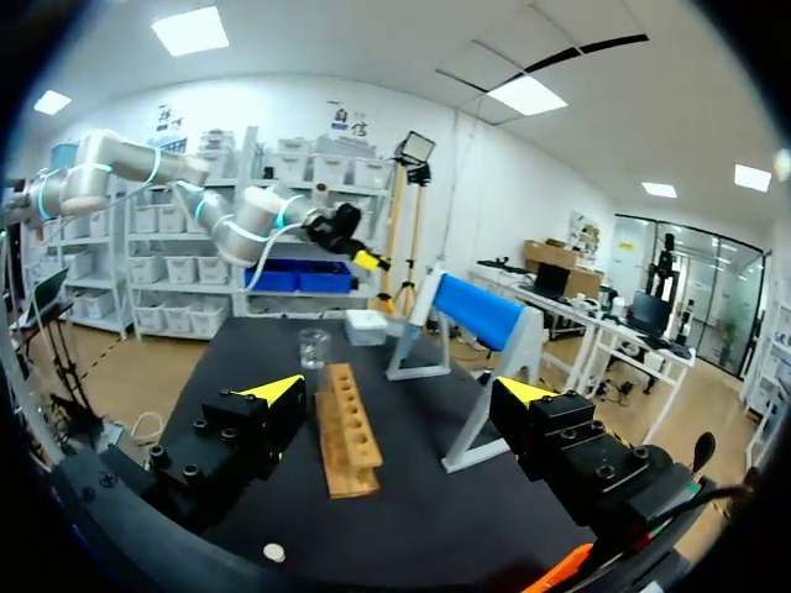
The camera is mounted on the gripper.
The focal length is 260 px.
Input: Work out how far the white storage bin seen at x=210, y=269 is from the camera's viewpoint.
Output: Looks like 66.0 in.
